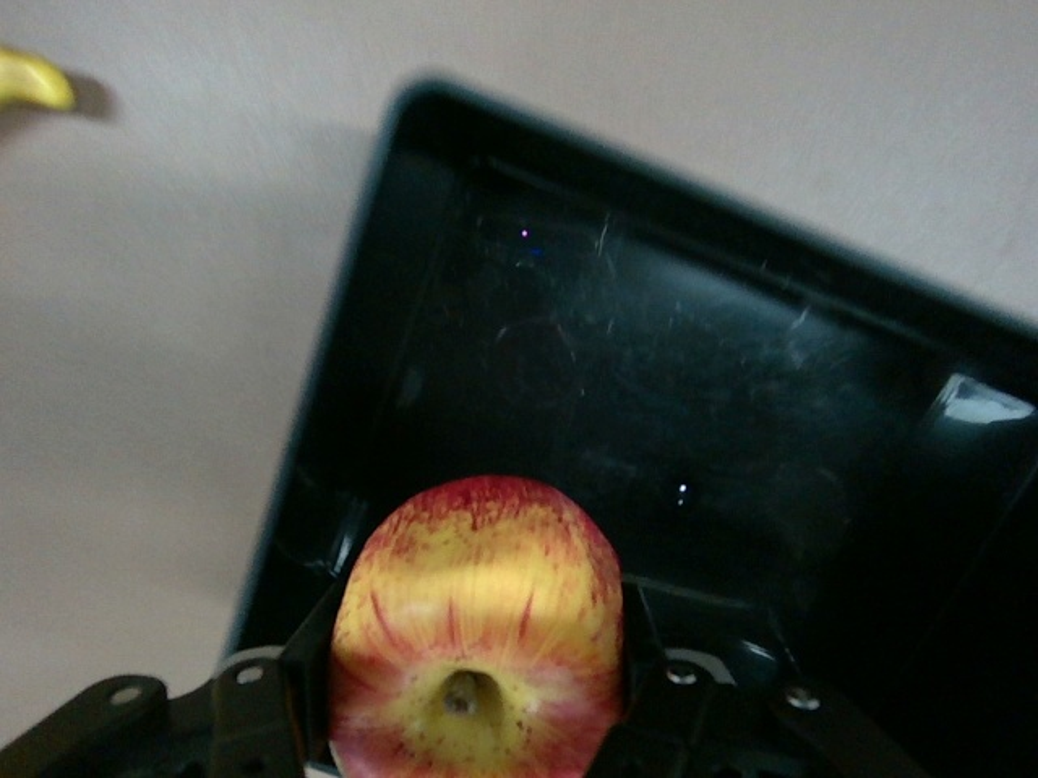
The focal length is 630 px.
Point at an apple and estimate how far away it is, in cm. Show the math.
Position in the image: (477, 639)
Edges: (334, 626), (621, 626)
Span in pixels = 621 - 334 = 287 px
True span ≈ 5.9 cm
Depth = focal length * true span / span in pixels = 630 * 5.9 / 287 = 13.0 cm
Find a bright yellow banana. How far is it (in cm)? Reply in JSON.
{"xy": [30, 80], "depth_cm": 24.9}
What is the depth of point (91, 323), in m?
0.300
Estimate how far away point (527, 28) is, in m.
0.259
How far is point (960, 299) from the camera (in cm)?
20.4
